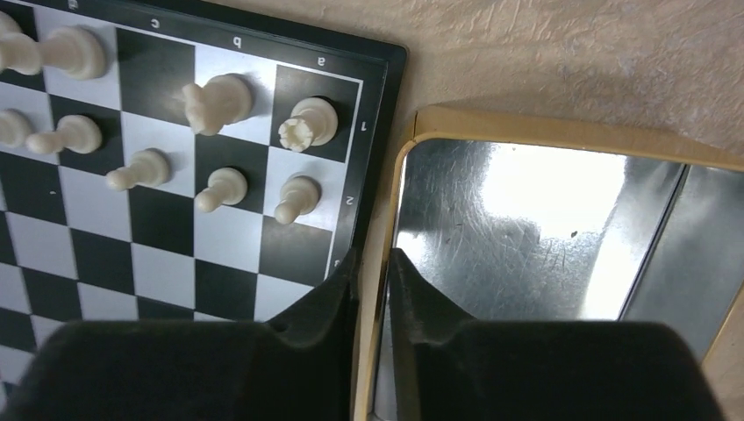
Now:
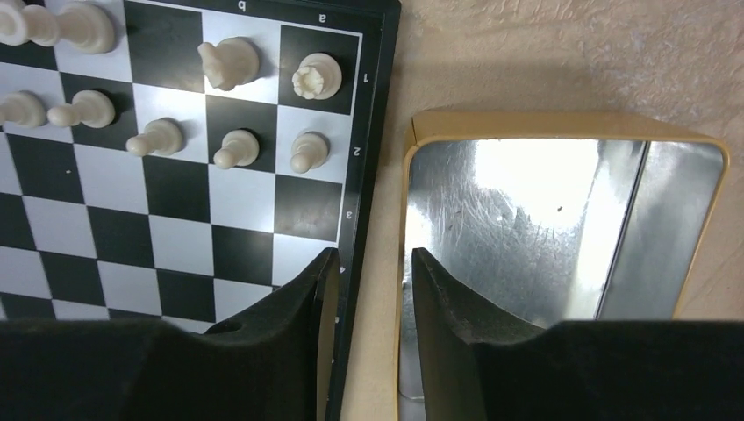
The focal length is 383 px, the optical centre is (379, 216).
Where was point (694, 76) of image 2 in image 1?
[692, 108]
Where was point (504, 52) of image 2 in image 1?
[474, 74]
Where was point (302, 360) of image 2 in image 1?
on the gripper
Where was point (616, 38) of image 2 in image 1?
[601, 62]
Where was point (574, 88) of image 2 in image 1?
[553, 116]
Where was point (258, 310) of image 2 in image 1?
on the gripper
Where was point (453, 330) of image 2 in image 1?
on the gripper
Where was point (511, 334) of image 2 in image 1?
on the gripper
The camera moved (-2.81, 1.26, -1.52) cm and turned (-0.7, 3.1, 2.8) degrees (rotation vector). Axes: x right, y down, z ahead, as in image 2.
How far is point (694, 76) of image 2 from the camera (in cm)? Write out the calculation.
Same point in image 1: (692, 108)
Lens distortion: small
Corrected for the turn = (692, 108) rotated by (0.7, -3.1, -2.8) degrees = (654, 93)
Parallax in x = 654 - 694 = -40 px
Pixels from centre = 654 - 379 = 275 px
Depth = (focal length × move right - pixels from centre × move ahead) / parallax = (383 × (-2.81) - 275 × (-1.52)) / (-40) = (-1076.23 - (-418)) / (-40) = -658.23 / (-40) = 16.5 cm
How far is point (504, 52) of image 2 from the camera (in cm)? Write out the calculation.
Same point in image 1: (474, 74)
Lens distortion: small
Corrected for the turn = (474, 74) rotated by (0.7, -3.1, -2.8) degrees = (446, 66)
Parallax in x = 446 - 504 = -58 px
Pixels from centre = 446 - 379 = 67 px
Depth = (focal length × move right - pixels from centre × move ahead) / parallax = (383 × (-2.81) - 67 × (-1.52)) / (-58) = (-1076.23 - (-101.84)) / (-58) = -974.39 / (-58) = 16.8 cm
